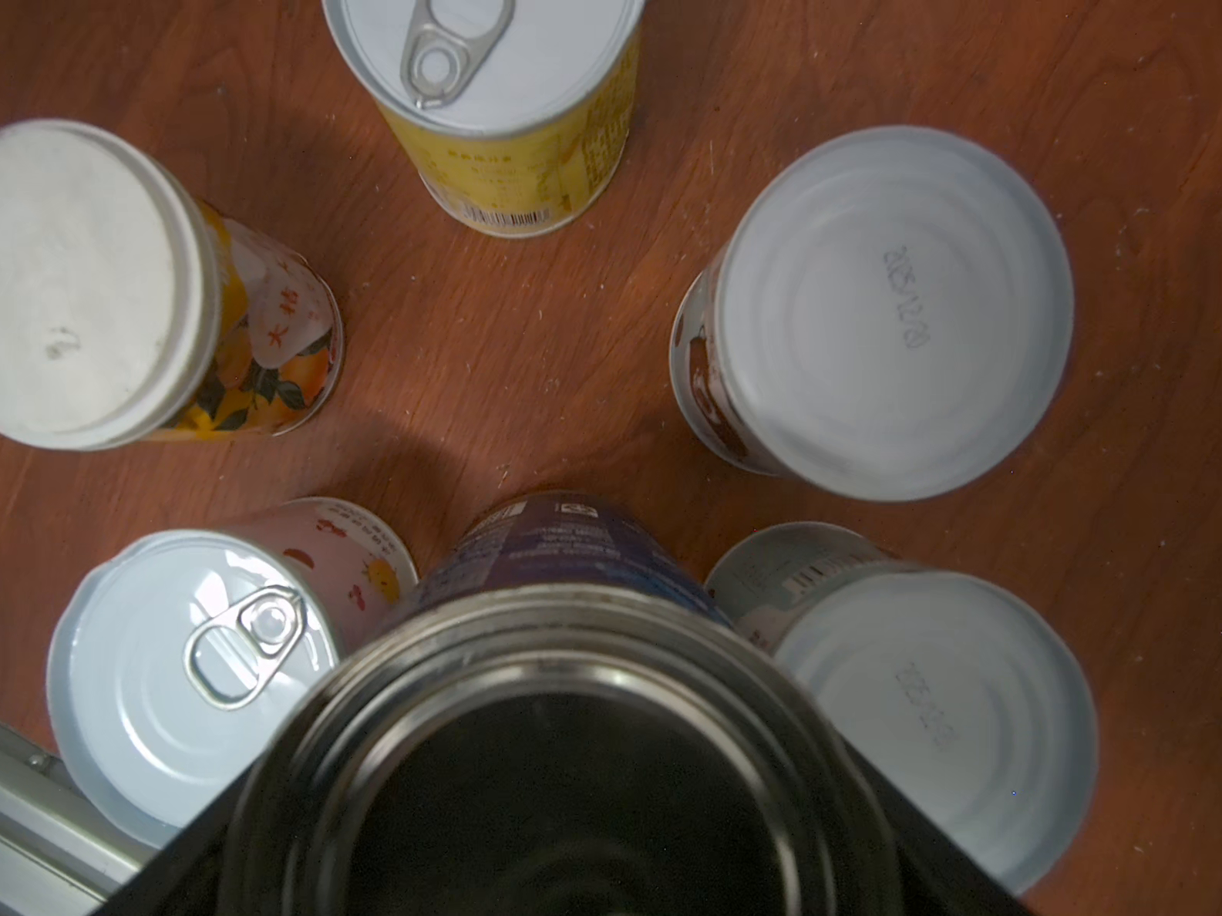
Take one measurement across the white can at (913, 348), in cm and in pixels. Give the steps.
Physical size ≈ 7.5 cm
Edge pixels: (743, 219), (1027, 434)
Size in the image = √((1027 − 743)² + (434 − 219)²) = 356 px
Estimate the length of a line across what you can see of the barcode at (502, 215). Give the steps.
Physical size ≈ 2.8 cm
Edge pixels: (463, 213), (550, 219)
Size in the image = √((550 − 463)² + (219 − 213)²) = 87 px
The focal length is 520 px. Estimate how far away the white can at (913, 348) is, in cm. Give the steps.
Distance from the camera = focal length × physical size ÷ size in the image = 520 × 7.5 ÷ 356 = 11.0 cm
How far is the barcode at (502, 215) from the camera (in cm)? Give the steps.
Distance from the camera = focal length × physical size ÷ size in the image = 520 × 2.8 ÷ 87 = 16.7 cm
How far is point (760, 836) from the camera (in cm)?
6.6
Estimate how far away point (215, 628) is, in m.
0.13
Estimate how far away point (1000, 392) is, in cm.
11.2
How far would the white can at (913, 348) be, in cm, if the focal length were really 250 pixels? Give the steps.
Distance from the camera = focal length × physical size ÷ size in the image = 250 × 7.5 ÷ 356 = 5.3 cm
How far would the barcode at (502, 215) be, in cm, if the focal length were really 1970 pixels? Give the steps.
Distance from the camera = focal length × physical size ÷ size in the image = 1970 × 2.8 ÷ 87 = 63.4 cm
